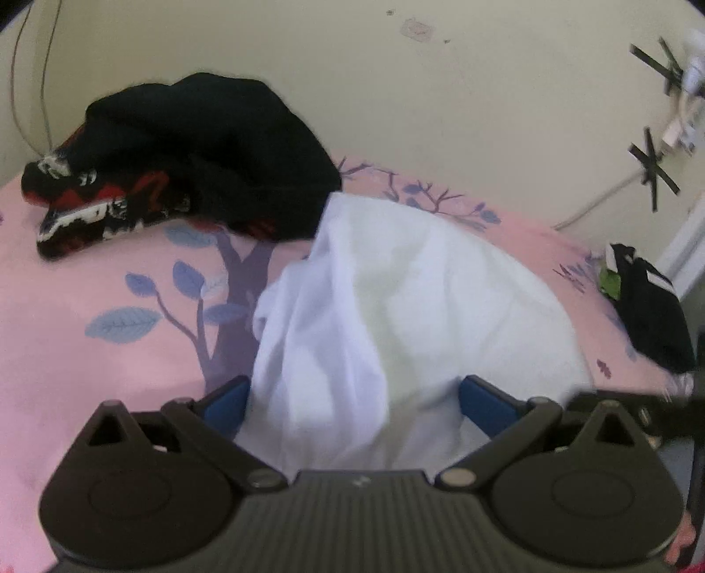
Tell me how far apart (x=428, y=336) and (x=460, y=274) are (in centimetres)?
4.1

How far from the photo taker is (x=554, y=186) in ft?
1.494

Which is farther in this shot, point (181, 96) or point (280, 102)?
point (280, 102)

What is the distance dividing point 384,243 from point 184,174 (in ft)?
0.528

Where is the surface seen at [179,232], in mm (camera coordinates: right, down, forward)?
(-137, -53, 215)

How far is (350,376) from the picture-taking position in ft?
0.383

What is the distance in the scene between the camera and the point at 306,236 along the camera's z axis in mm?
256

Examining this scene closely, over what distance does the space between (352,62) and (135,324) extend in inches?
14.68

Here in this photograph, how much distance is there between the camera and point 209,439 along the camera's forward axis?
0.237 feet

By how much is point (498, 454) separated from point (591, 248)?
0.662 meters

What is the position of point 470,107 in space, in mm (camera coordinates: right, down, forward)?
(147, -266, 372)

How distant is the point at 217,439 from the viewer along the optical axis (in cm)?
7.3

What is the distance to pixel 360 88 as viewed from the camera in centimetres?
35.2

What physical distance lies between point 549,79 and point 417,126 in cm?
21.9

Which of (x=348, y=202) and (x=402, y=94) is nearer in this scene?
(x=348, y=202)

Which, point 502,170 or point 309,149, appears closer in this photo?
point 309,149

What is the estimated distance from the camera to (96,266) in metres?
0.165

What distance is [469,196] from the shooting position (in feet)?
1.545

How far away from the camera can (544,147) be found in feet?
1.339

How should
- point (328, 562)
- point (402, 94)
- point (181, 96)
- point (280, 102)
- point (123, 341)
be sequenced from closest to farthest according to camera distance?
point (328, 562) < point (123, 341) < point (181, 96) < point (280, 102) < point (402, 94)

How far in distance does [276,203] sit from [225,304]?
0.274ft

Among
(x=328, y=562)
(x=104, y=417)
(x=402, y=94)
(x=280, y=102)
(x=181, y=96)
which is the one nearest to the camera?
(x=328, y=562)

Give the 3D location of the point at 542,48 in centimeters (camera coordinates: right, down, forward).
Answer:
(24.7, -35.0, 29.7)
